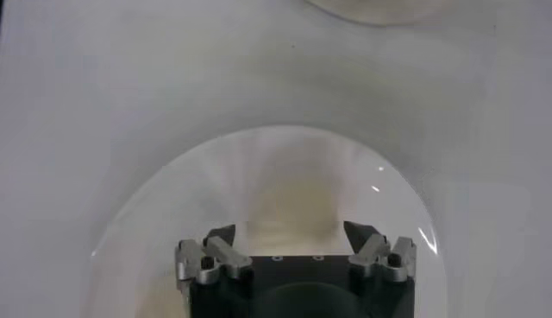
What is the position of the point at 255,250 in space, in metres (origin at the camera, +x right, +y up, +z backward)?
(-0.020, -0.075, -0.248)

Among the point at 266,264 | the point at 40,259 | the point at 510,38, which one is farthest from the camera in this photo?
the point at 510,38

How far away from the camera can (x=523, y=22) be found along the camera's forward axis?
0.311 metres

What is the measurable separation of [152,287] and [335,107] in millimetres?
221

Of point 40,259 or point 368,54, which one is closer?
point 40,259

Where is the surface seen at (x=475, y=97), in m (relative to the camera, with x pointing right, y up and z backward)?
(0.211, 0.071, -0.300)

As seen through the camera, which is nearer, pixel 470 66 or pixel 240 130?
pixel 240 130

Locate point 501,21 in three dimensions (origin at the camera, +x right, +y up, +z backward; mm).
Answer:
(242, 155, -305)

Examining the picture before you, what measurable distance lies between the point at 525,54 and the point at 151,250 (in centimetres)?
43.1

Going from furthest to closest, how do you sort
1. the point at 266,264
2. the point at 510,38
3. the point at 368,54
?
the point at 510,38 → the point at 368,54 → the point at 266,264

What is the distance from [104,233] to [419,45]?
0.336m

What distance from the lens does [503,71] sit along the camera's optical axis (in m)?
0.307

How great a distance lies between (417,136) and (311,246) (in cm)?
15.2

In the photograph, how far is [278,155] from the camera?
0.241 m

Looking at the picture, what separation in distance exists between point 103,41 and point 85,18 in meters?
0.021

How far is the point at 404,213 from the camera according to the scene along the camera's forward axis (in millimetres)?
261

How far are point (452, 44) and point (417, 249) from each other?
0.212 m

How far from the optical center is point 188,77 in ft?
0.779

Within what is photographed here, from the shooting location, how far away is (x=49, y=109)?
215 millimetres

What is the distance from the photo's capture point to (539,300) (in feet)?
1.068

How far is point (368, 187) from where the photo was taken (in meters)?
0.258

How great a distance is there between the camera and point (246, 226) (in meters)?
0.246
